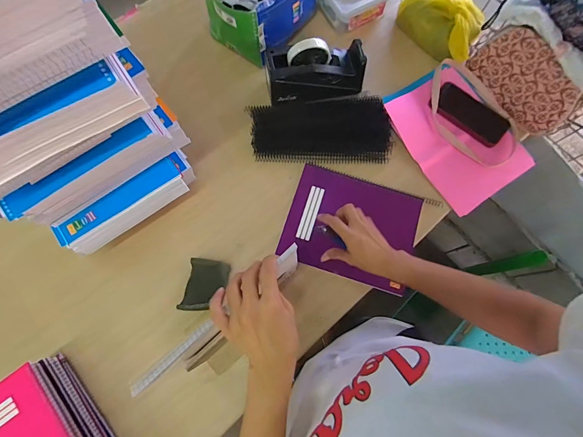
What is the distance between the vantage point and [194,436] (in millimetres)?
536

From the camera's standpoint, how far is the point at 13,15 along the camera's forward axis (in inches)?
8.16

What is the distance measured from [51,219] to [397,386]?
0.50m

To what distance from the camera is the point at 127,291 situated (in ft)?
2.05

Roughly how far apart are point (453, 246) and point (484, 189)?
789 millimetres

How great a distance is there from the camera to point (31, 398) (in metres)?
0.47

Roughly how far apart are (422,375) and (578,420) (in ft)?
0.28

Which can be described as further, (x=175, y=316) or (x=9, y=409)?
(x=175, y=316)

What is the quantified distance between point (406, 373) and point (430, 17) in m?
0.75

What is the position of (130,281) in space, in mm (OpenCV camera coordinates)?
(-319, 125, 629)

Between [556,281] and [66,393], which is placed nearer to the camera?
[66,393]

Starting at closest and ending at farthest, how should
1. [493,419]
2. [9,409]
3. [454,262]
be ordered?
[493,419], [9,409], [454,262]

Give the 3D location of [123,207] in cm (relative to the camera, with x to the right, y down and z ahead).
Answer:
(-27.5, -1.7, 51.6)

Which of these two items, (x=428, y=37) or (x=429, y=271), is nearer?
(x=429, y=271)

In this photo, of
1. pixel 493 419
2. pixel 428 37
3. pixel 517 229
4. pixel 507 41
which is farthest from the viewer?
pixel 517 229

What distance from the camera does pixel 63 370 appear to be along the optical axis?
52.4 centimetres

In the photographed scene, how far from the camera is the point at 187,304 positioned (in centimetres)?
57.3

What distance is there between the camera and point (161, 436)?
54.3cm

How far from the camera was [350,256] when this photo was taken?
536 mm

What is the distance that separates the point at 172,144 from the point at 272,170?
0.22 meters

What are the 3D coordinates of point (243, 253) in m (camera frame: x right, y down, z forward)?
(-0.091, 0.065, 0.596)

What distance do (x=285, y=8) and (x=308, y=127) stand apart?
0.770 feet

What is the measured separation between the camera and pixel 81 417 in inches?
19.38
